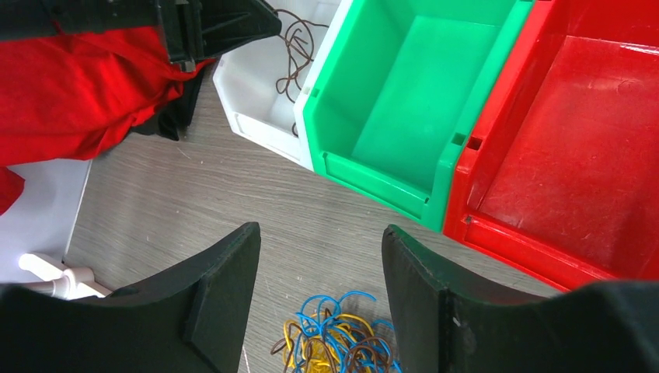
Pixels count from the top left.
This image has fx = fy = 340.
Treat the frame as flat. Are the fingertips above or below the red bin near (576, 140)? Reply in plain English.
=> The fingertips appear below the red bin near (576, 140) in the frame.
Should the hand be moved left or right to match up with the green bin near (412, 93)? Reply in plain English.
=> Aligning the TCP with the green bin near (412, 93) requires a shift to the right.
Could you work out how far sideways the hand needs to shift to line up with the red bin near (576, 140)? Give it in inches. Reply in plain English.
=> To line the gripper up with the red bin near (576, 140), it needs to move 6.9 in to the right.
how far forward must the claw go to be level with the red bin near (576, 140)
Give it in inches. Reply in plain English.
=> Moving straight along its axis, the tool tip reaches the level of the red bin near (576, 140) after 3.5 in.
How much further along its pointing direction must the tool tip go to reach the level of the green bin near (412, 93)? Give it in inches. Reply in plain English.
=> Measured along the approach axis, the fingertips are short of the green bin near (412, 93) by 6.8 in.
